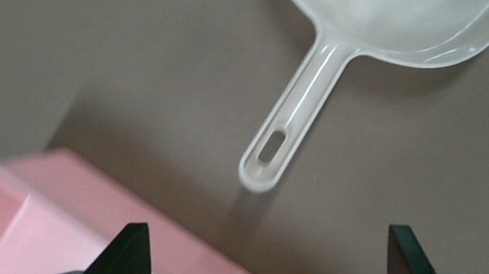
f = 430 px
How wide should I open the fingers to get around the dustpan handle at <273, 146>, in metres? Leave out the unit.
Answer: 0.032
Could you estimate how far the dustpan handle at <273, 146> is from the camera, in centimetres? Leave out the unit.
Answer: 37.6
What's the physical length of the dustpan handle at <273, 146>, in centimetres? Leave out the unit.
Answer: 14.7
